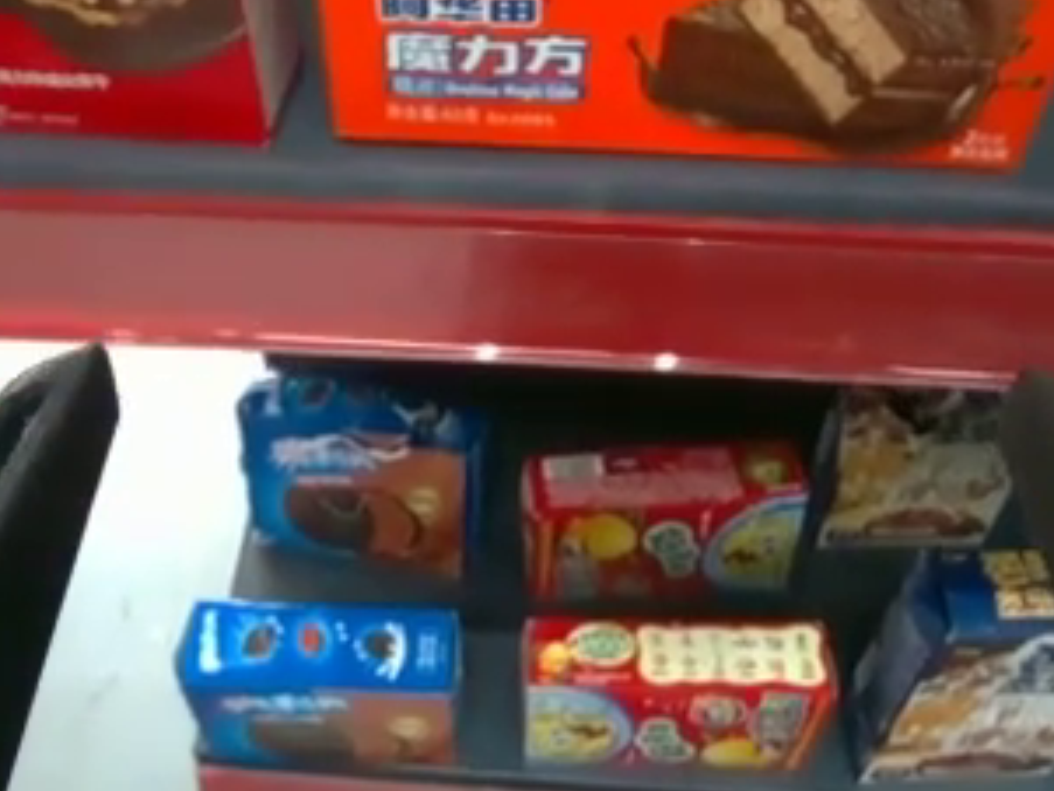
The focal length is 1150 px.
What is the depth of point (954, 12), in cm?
24.9
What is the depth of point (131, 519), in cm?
131.4
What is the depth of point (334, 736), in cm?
57.7
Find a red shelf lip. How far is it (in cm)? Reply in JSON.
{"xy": [936, 306], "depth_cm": 27.5}
